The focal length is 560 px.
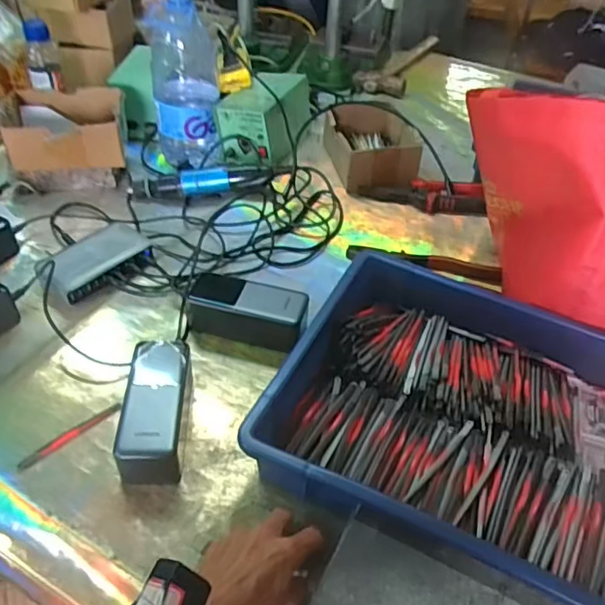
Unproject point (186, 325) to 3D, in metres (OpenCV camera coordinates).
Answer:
(-0.131, 0.026, 0.625)

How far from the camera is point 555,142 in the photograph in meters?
0.517

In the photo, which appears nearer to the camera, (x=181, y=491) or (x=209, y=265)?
(x=181, y=491)

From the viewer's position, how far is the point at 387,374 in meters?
0.555

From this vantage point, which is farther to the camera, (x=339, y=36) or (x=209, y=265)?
(x=339, y=36)

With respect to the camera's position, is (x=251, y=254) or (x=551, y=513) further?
(x=251, y=254)

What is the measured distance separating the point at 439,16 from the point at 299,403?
1676 mm

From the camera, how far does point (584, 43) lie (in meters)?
1.493

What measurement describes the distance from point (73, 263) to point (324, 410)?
0.344 metres

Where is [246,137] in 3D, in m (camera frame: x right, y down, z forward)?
(-0.083, -0.246, 0.827)

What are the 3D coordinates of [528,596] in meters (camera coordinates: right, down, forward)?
(0.161, 0.209, 0.396)

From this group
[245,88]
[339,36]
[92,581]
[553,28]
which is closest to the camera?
[92,581]

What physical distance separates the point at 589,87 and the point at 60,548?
1.087 meters

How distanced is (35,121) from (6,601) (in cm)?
67.3

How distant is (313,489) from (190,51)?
0.622m

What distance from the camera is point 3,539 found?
474 mm

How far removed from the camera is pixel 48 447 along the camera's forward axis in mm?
512

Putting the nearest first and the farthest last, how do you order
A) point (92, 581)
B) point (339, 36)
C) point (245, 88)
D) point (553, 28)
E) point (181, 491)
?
1. point (92, 581)
2. point (181, 491)
3. point (245, 88)
4. point (339, 36)
5. point (553, 28)

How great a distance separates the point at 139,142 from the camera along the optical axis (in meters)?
0.889

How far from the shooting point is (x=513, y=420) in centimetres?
52.8

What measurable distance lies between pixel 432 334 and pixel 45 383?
1.316ft

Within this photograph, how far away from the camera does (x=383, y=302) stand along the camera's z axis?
0.644 m

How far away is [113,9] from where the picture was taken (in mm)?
1021
